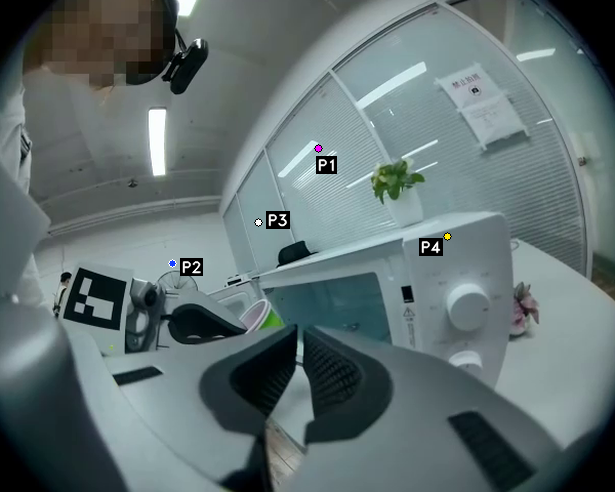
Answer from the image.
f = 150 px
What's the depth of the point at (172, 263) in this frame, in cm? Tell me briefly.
Somewhere near 239 centimeters.
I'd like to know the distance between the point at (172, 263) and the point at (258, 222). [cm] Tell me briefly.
About 208 centimeters apart.
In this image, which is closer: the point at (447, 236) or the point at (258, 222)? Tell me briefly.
Going with the point at (447, 236).
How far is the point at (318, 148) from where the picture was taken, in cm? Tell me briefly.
117 centimeters or so.
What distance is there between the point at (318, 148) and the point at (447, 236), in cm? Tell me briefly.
Around 134 centimeters, point to point.
